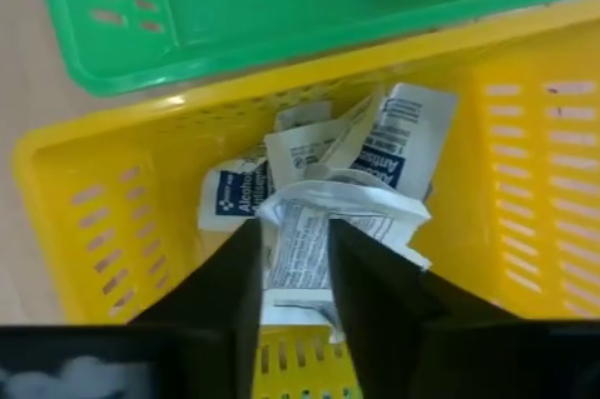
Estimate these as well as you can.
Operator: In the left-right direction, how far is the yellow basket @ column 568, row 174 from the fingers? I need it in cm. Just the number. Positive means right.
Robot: 8
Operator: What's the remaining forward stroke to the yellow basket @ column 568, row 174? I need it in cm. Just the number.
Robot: 2
